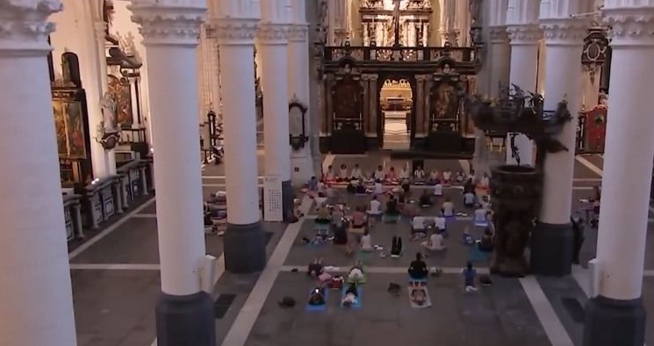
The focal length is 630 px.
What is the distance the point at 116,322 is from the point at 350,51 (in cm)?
1791

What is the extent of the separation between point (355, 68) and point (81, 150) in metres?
12.5

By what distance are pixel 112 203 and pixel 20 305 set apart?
503 inches

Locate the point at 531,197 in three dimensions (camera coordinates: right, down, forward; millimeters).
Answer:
(3861, 455, 11858)

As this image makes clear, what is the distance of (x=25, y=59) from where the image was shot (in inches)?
186

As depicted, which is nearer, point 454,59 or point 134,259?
point 134,259

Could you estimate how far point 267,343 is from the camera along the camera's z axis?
9.73m

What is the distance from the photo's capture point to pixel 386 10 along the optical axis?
36612mm

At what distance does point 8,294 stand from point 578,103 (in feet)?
33.0

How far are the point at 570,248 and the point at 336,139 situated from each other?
1516cm

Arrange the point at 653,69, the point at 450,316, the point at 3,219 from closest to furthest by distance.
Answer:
the point at 3,219 → the point at 653,69 → the point at 450,316

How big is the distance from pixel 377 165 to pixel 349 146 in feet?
9.49

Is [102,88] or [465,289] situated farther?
[102,88]

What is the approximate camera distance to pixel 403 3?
3665 cm

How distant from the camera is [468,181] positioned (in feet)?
63.7

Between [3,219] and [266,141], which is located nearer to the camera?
[3,219]

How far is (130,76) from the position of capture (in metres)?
21.8

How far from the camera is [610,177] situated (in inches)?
322

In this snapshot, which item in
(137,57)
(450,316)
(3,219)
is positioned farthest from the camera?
(137,57)

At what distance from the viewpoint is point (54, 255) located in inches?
203

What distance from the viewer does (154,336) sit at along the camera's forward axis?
994 centimetres

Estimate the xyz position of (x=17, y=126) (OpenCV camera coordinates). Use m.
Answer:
(-2.36, -0.36, 4.76)

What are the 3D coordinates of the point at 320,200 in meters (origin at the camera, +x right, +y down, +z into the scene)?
(-0.18, 0.79, 18.04)
